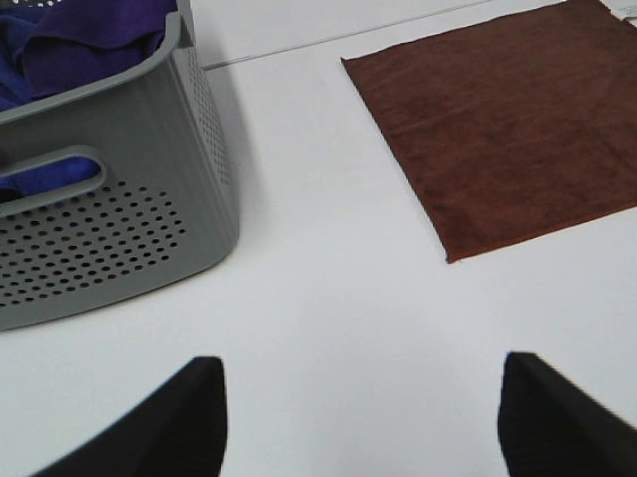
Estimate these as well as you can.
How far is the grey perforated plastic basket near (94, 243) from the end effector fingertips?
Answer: 338 mm
